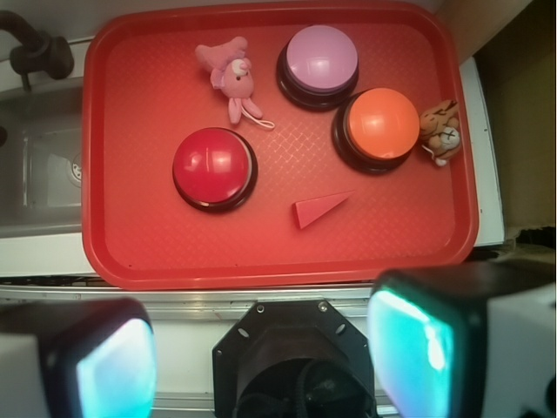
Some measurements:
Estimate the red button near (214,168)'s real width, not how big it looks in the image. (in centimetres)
8.2

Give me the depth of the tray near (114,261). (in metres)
0.292

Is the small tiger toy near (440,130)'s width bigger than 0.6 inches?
Yes.

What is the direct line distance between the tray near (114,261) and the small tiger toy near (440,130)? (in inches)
14.1

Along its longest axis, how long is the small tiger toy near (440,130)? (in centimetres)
6.4

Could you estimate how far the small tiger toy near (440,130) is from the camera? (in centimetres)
27.6

